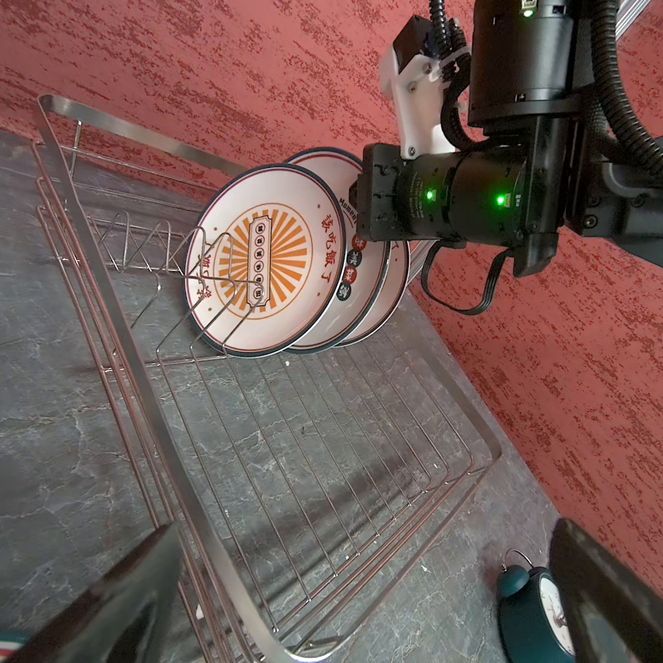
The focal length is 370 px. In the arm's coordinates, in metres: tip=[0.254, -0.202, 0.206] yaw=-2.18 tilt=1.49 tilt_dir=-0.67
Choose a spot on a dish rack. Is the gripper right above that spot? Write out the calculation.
Dish rack: pixel (316, 463)
Going straight down, the gripper lands: below the image
Offset right in the image ≈ 0.090 m
Offset up in the image ≈ 0.194 m
Image right, in the arm's axes = (cos(yaw), sin(yaw)) = (cos(-2.18), sin(-2.18)) = (-0.572, -0.820)
Image up, in the arm's axes = (-sin(yaw), cos(yaw)) = (0.820, -0.572)
Move = offset right * image right + offset up * image up = 0.090 * (-0.572, -0.820) + 0.194 * (0.820, -0.572) = (0.108, -0.185) m
New position = tip + move = (0.254, -0.202) + (0.108, -0.185) = (0.362, -0.387) m
Distance to move = sqrt(0.108^2 + (-0.185)^2) = 0.214 m
Lined up (within 0.02 m)? 0.214 >= 0.02, so no
